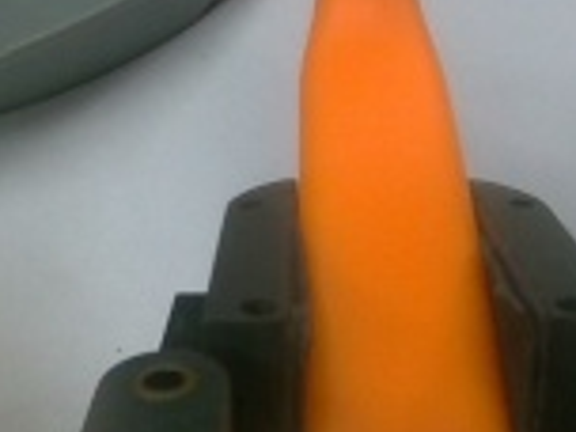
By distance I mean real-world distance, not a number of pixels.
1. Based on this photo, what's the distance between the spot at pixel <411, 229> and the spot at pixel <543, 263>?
0.014 metres
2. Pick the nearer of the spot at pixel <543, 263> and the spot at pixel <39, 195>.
the spot at pixel <543, 263>
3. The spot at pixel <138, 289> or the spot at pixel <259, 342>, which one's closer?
the spot at pixel <259, 342>
